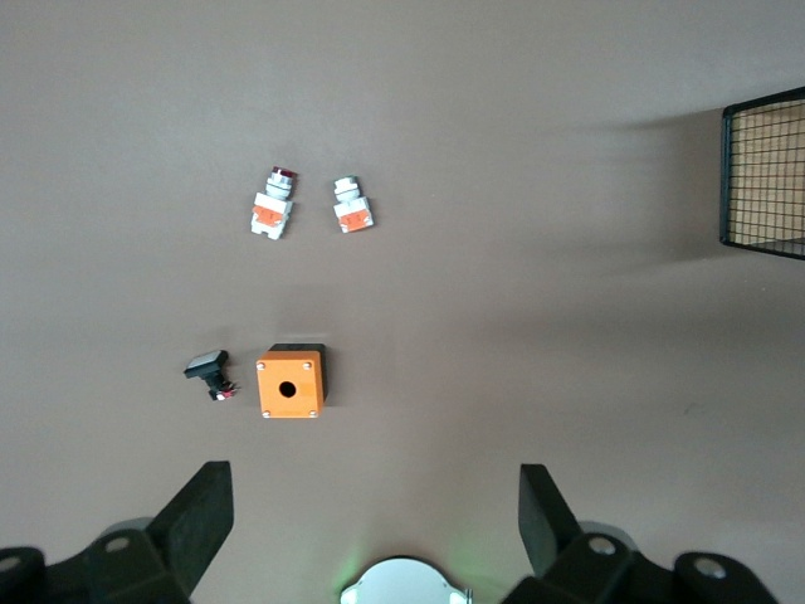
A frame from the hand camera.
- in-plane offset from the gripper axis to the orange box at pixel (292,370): left by 130 millimeters, down by 53 millimeters
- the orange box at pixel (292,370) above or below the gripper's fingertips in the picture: above
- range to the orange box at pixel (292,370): 595 millimeters
